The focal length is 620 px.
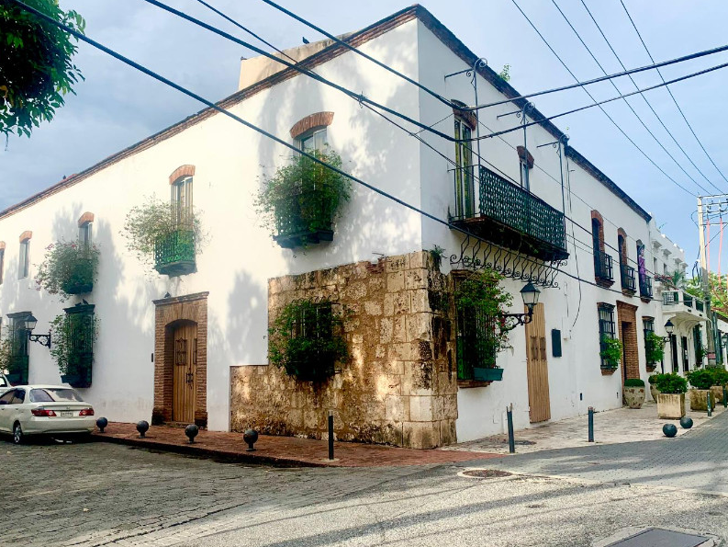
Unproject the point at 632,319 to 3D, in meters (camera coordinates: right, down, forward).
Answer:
(9.76, 1.67, 22.55)

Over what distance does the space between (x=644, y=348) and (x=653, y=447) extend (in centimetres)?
1379

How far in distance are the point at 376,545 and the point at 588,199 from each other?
676 inches

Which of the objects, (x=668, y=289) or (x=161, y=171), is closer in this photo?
(x=161, y=171)

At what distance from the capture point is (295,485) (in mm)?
8317

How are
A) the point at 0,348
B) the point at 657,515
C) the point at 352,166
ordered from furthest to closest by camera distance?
the point at 0,348 > the point at 352,166 > the point at 657,515

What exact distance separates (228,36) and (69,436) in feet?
38.2

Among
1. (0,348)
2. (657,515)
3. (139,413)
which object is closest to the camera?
(657,515)

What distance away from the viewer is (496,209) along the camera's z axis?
507 inches

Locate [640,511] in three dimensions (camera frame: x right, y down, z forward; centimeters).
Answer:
(286, 246, 637)

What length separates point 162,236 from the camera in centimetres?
1609

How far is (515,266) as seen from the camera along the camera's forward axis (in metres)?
14.6

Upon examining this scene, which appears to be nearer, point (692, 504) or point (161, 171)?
point (692, 504)

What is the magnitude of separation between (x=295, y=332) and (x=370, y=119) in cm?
468

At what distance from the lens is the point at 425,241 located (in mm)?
11526

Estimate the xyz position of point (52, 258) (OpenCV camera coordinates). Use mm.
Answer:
(-9855, -466, 19432)

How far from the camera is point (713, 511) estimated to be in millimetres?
6355

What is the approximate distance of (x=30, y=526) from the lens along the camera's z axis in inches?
252

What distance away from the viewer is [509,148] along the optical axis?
1524 cm

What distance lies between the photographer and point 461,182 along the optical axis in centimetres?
1274

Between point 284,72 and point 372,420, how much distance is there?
8.01m

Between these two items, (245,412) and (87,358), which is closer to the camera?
(245,412)

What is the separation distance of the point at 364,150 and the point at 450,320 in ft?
12.5
